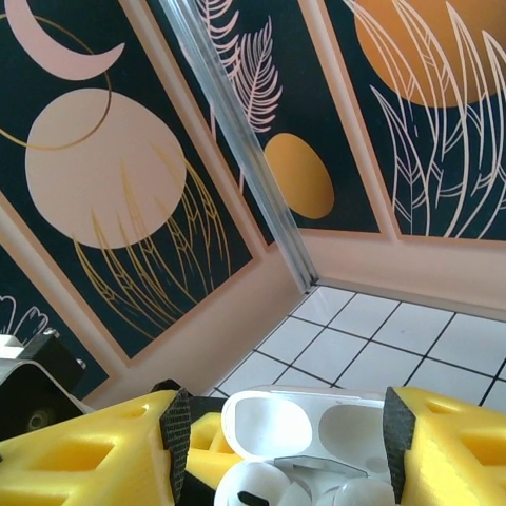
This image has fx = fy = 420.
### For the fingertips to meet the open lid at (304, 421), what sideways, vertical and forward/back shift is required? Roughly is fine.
1 cm right, 2 cm down, 2 cm forward

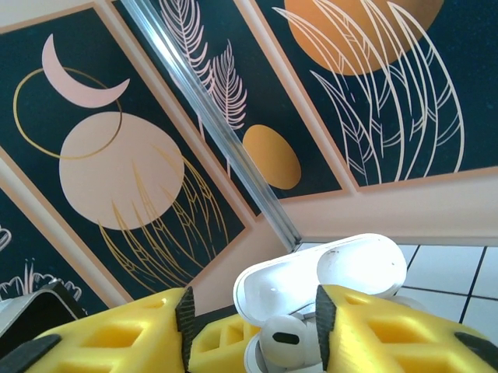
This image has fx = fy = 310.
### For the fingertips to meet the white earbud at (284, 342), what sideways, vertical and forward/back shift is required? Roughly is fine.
1 cm right, 2 cm down, 0 cm forward

